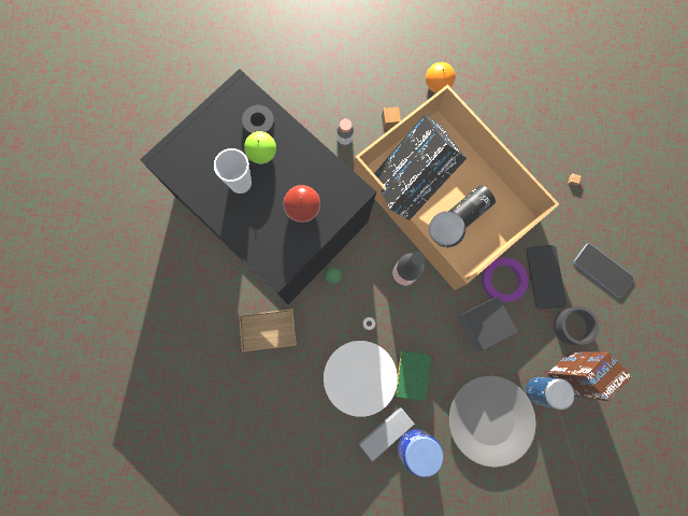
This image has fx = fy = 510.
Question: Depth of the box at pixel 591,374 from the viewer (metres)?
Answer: around 1.08m

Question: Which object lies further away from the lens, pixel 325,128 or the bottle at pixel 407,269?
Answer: pixel 325,128

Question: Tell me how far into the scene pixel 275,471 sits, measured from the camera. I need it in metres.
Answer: around 1.20m

